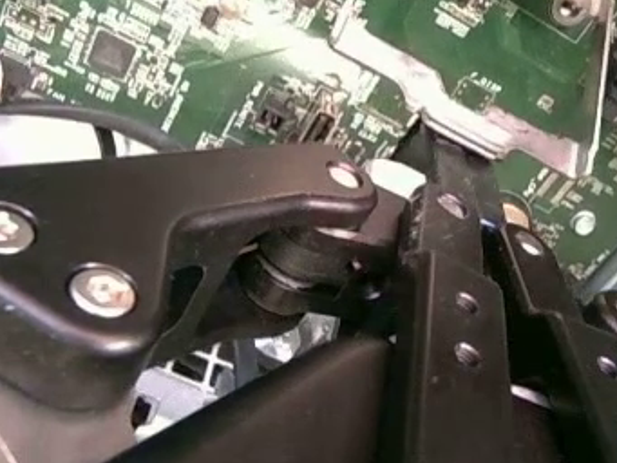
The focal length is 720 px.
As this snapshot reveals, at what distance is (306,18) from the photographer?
0.625 ft

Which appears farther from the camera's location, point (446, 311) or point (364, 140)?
point (364, 140)

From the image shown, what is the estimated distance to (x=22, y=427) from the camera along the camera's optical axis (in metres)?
0.068

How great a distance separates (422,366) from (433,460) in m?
0.013

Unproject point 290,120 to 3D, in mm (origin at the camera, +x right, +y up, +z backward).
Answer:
(-5, 32, -206)

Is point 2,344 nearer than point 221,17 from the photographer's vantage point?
Yes

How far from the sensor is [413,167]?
0.152 meters

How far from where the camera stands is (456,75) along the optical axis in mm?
194

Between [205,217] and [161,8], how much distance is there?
11.9 centimetres

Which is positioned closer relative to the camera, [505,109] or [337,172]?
[337,172]

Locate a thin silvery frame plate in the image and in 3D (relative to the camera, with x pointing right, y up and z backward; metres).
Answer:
(462, 114), at (0.035, 0.027, -0.161)

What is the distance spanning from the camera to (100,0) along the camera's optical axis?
194 mm

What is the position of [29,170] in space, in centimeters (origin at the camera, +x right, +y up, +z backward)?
(-3.1, 0.7, -8.3)

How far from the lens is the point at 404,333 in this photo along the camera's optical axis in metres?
0.085

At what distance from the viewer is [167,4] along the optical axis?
0.631ft

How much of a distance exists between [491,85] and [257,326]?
0.117 meters

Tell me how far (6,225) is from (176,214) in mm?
19

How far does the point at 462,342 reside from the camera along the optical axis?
83 mm
